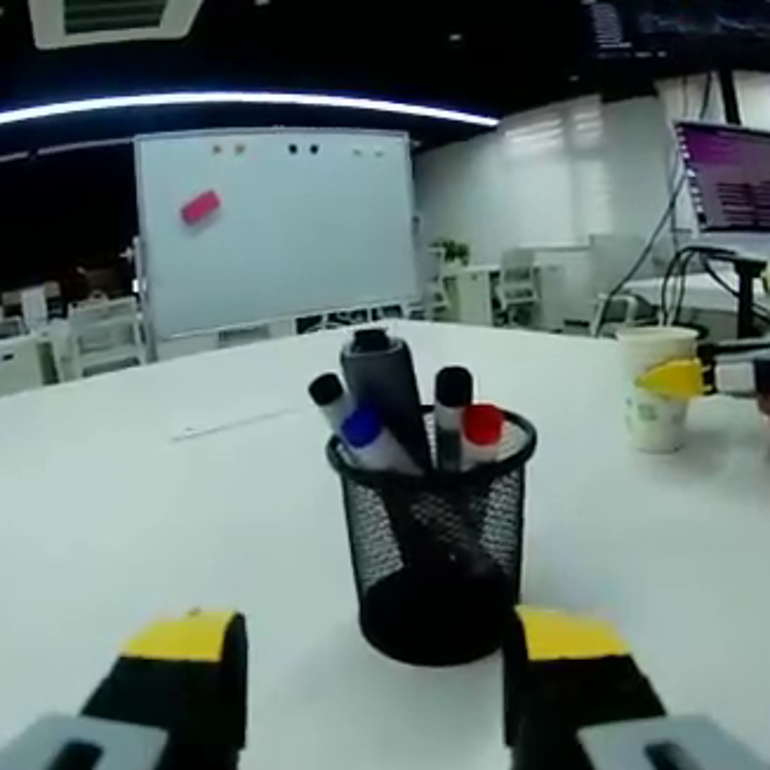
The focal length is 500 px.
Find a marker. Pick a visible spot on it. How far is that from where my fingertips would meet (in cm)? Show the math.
Where the fingertips would meet: pixel (362, 564), depth: about 12.4 cm
Marker: pixel (483, 420), depth: about 16.4 cm
Forward = object depth - fingertip depth = 16.4 - 12.4 = 4.0 cm
Right of the fingertips: about 4.0 cm
Down from the fingertips: about -3.5 cm
Distance = sqrt(forward^2 + right^2 + down^2) = sqrt(4.0^2 + 4.0^2 + (-3.5)^2) = 6.7 cm
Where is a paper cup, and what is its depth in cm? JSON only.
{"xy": [655, 420], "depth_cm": 36.0}
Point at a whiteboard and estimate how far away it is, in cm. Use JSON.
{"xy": [304, 236], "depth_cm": 146.3}
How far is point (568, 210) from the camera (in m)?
5.05
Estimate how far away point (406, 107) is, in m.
4.75
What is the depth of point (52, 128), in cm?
388.8
